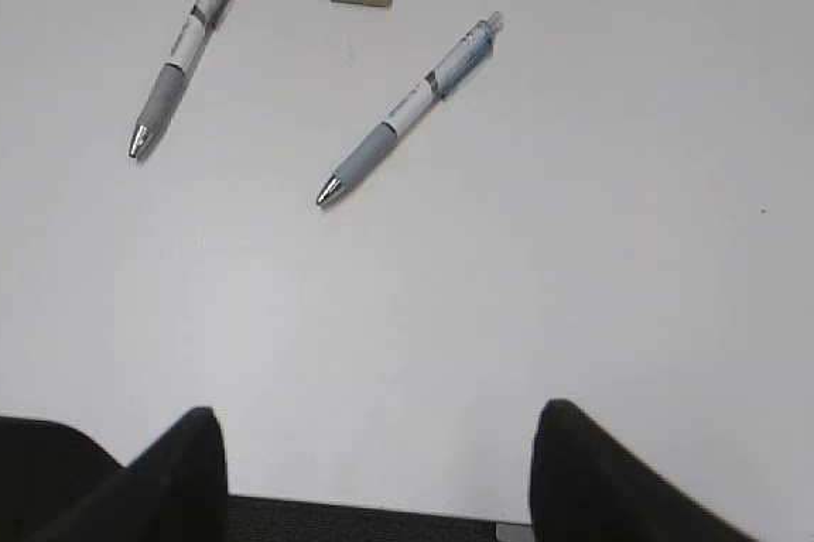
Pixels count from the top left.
[INFO] EE vertical move in image to aim at the grey pen at <475, 45>: Up
[INFO] sideways move to the grey pen at <475, 45>: 5 centimetres to the right
[INFO] forward gap from fingertips along the gripper's axis to the grey pen at <475, 45>: 29 centimetres
